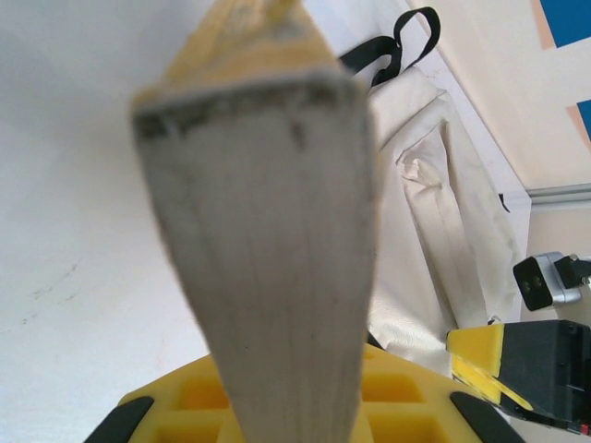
What's the distance from my viewpoint to point (42, 59) in mm? Tell me briefly. Answer: Depth: 211 mm.
Estimate depth: point (125, 392). Use mm. Answer in a sentence. Answer: Its depth is about 229 mm.
Identify whichever of point (468, 174) and the bag seen at (443, 212) lies farther from the camera. Answer in a sentence. Answer: Point (468, 174) is the more distant one.
Which of point (90, 80) and point (577, 227) is at the greater distance from the camera? Tell me briefly. Answer: Point (577, 227), by depth.
Please give distance of point (42, 59) from the bag seen at (443, 212). Use mm. Tell me briefly. Answer: Best guess: 339 mm.
